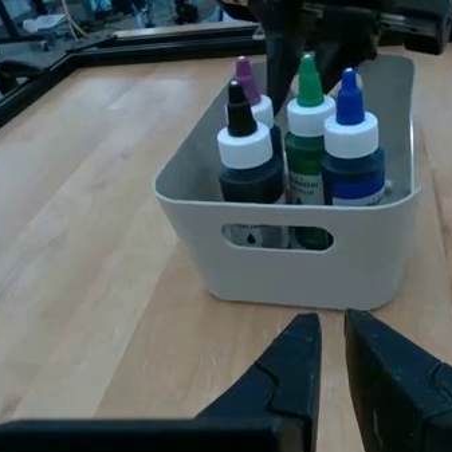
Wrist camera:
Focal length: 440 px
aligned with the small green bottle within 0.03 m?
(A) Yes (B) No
(B) No
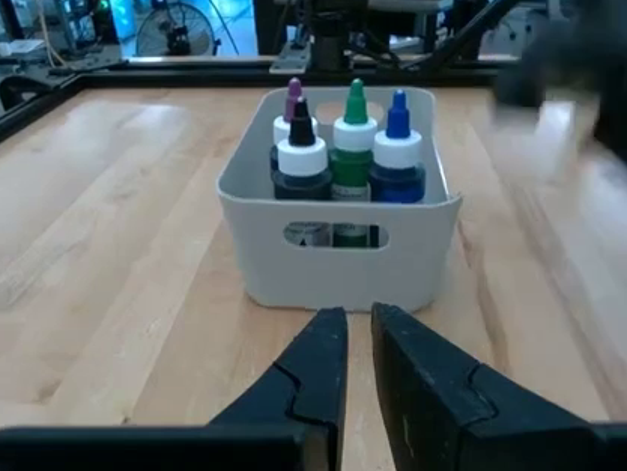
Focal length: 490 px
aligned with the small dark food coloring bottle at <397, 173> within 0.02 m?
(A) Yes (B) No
(B) No
